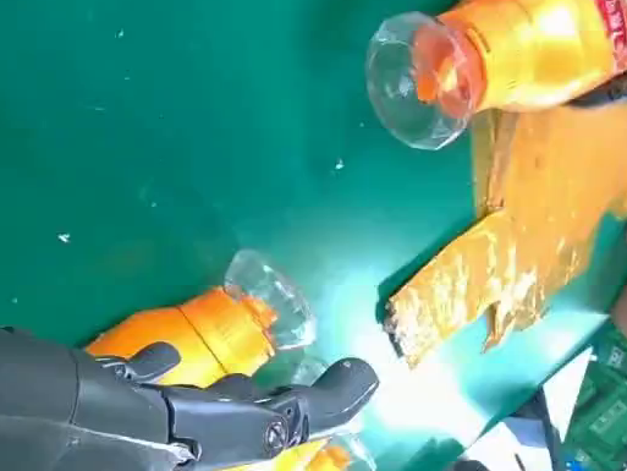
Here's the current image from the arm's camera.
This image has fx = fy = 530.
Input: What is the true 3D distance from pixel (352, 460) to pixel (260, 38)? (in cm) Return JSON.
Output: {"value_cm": 33.4}
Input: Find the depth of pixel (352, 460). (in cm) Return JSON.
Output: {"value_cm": 42.8}
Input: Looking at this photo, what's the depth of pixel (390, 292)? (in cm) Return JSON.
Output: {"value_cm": 42.4}
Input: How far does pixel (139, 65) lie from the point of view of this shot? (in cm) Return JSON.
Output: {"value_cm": 21.1}
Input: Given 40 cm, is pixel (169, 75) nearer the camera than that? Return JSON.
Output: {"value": true}
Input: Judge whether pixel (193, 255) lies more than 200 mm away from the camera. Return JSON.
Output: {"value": true}
